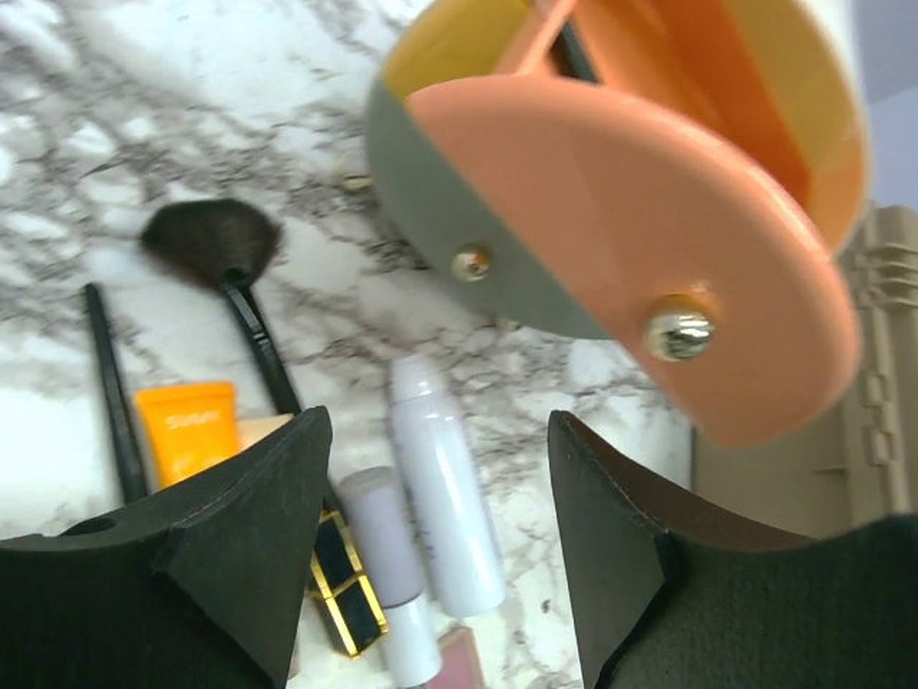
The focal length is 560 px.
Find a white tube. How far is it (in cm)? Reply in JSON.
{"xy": [435, 458], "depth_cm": 32.3}
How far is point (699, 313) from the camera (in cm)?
18.6
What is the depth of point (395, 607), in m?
0.302
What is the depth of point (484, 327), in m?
0.421
